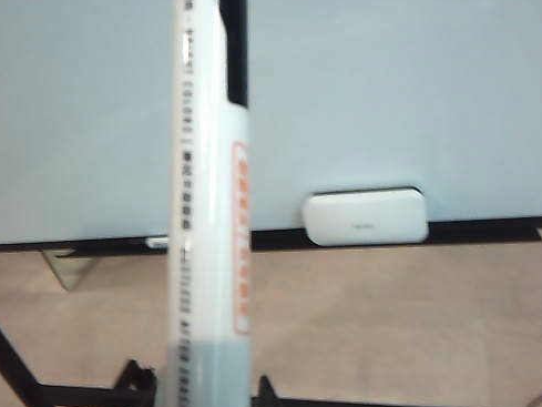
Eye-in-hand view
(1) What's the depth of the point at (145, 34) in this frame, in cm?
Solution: 51.6 cm.
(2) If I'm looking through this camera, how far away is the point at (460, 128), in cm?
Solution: 48.7 cm.
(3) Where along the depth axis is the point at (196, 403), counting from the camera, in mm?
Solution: 80 mm.
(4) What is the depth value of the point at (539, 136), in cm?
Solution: 47.3 cm.
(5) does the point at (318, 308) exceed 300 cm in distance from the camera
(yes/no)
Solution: No.
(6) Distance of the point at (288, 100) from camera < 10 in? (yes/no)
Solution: No.
